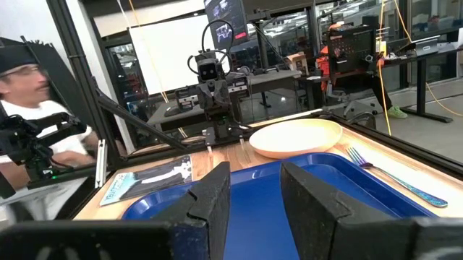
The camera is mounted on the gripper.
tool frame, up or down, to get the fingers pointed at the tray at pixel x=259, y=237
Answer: down
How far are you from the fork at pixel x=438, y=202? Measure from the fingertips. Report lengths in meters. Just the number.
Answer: 0.379
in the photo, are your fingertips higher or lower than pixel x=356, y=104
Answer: lower
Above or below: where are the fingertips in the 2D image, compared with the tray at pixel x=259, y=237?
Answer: above
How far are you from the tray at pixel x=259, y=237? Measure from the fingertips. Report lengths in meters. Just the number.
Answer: 0.276
